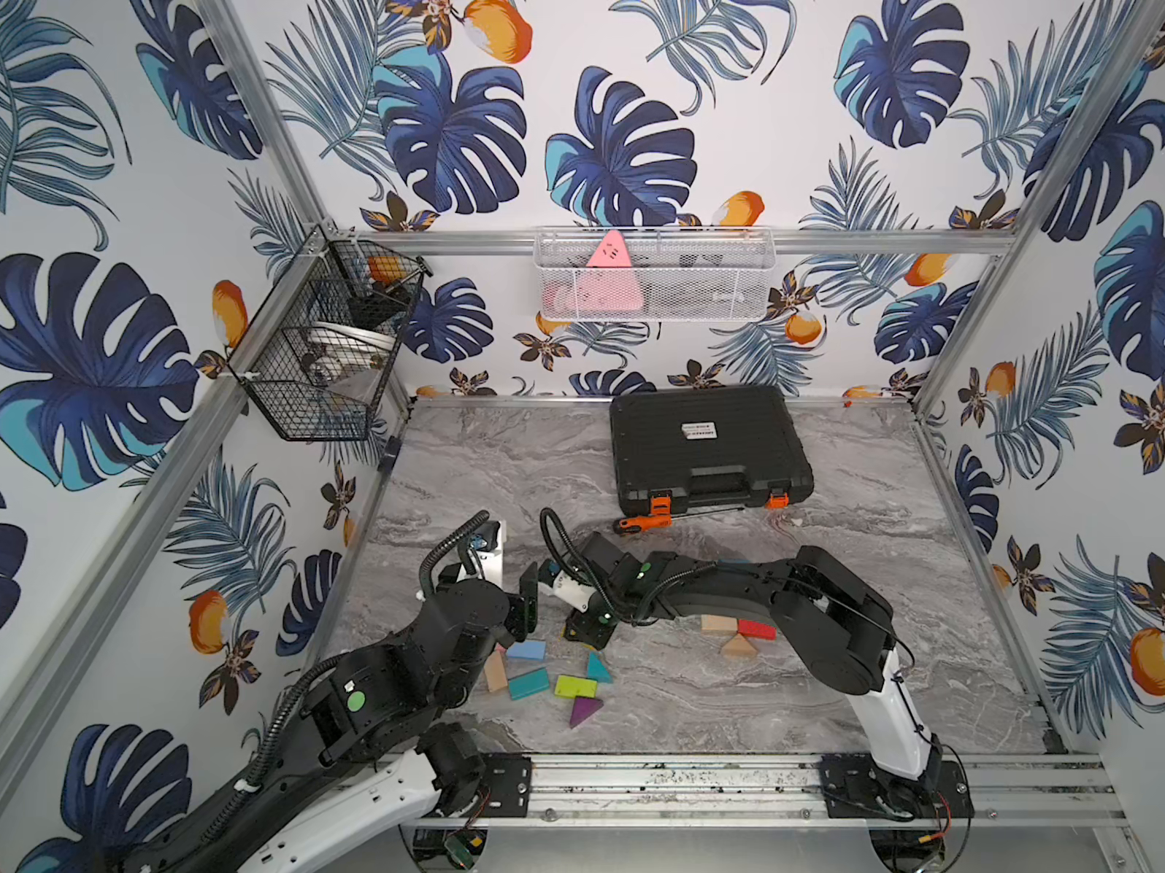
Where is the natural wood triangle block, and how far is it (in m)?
(734, 648), 0.881 m
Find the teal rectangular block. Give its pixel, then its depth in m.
(530, 683), 0.847 m
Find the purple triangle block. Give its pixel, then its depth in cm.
(583, 707), 81.6 cm
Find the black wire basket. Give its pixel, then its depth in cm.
(313, 363), 85.2 cm
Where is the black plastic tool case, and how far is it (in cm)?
(680, 447), 108.5 cm
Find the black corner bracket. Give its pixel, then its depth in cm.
(395, 443), 116.3 cm
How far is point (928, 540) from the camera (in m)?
1.016
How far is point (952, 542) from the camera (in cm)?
101.5
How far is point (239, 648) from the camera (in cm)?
76.1
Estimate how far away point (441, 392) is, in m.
1.286
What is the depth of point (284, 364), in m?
0.798
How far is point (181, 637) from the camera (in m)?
0.673
